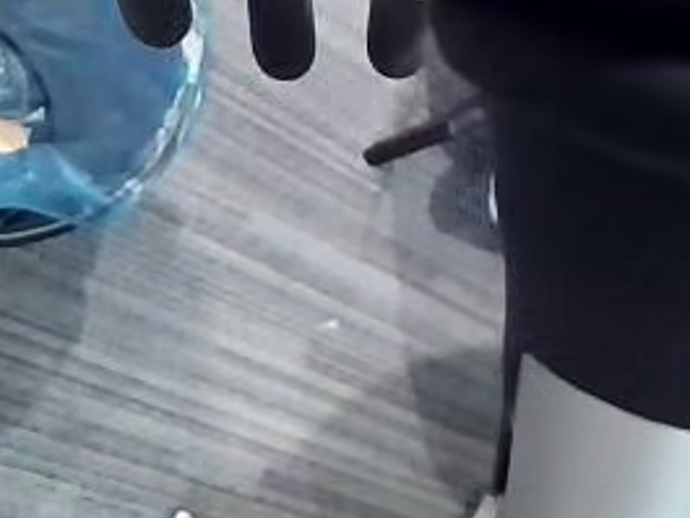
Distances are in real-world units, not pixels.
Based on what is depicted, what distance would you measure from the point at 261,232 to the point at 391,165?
5.54 inches

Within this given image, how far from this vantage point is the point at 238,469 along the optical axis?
0.656 m

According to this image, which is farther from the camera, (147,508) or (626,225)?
(147,508)

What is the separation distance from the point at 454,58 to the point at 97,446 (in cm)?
59.5

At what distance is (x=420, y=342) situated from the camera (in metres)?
0.734

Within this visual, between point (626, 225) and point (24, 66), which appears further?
point (24, 66)

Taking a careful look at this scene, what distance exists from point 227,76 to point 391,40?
0.517 meters

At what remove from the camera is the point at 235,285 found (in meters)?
0.658

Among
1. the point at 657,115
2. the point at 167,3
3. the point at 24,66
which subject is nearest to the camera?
the point at 657,115

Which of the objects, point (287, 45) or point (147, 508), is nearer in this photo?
point (287, 45)

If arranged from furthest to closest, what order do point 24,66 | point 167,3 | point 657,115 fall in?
point 24,66 > point 167,3 > point 657,115

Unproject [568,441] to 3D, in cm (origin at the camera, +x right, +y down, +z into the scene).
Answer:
(1.8, 1.5, 6.5)

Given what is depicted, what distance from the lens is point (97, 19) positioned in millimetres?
516

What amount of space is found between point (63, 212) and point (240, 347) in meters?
0.283

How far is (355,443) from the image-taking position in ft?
2.303

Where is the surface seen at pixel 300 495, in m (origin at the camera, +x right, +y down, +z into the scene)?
(-0.033, 0.190, 0.677)

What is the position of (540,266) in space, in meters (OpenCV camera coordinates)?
(0.016, 0.001, 0.062)

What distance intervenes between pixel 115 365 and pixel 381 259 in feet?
0.774

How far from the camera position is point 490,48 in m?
0.060

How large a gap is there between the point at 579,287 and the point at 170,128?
40.8cm

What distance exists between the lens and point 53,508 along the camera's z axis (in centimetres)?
60.0

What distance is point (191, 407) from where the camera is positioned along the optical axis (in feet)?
2.105

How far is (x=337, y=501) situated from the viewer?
0.692m
